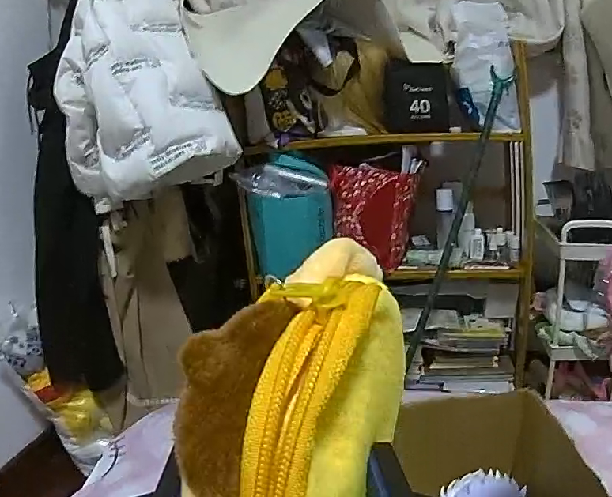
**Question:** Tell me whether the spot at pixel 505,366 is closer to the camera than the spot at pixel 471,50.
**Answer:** nope

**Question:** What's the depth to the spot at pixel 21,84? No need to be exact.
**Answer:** 114 cm

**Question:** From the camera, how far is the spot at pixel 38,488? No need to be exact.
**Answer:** 106 cm

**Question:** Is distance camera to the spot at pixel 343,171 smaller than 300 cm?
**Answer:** yep

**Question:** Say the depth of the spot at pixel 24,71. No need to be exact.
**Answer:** 114 cm

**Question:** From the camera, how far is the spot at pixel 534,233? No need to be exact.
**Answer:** 114 cm

